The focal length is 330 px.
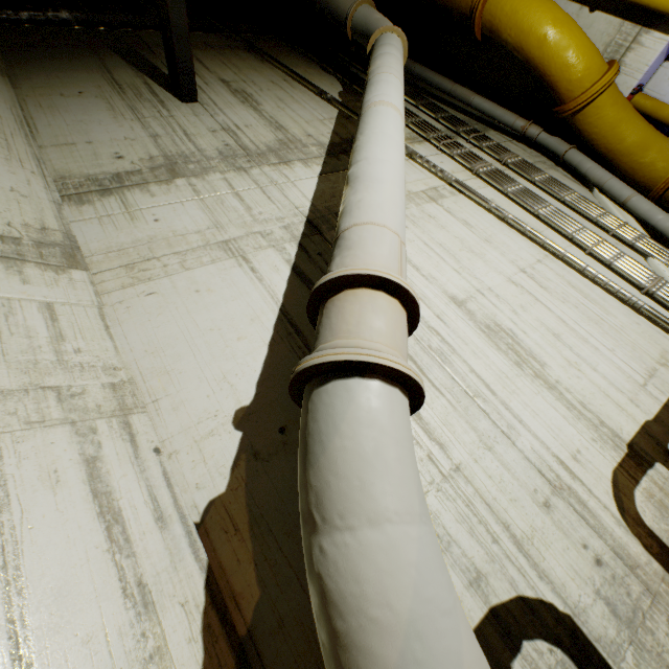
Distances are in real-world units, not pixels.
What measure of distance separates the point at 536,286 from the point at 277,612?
4.16 meters

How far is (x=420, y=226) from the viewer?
4.44 meters

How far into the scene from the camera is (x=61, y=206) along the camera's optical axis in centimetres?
345

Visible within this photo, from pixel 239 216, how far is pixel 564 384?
3.87m

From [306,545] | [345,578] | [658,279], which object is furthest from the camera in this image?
[658,279]

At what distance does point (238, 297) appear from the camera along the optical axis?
3.17 m

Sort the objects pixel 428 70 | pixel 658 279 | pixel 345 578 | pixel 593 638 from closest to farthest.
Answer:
1. pixel 345 578
2. pixel 593 638
3. pixel 658 279
4. pixel 428 70

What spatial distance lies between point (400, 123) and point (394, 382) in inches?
113

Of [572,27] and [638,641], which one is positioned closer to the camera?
[638,641]

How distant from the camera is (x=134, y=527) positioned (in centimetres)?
184

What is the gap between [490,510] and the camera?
7.88ft

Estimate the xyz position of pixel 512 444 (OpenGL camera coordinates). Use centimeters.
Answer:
(146, -91, -275)

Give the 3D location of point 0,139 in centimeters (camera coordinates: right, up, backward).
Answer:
(-362, 211, -363)

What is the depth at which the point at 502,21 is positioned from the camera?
5543 mm

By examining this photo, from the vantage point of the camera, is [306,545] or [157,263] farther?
[157,263]

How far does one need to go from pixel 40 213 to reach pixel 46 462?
2.61 metres

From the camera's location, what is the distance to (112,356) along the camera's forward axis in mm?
2535

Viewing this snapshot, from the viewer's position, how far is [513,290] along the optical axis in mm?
3977

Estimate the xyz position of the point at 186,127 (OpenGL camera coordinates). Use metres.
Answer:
(-2.17, 3.05, -4.91)

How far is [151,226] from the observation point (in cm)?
353

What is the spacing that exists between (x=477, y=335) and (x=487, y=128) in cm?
606

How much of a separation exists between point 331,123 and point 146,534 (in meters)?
6.35

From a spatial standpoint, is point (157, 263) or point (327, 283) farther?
point (157, 263)
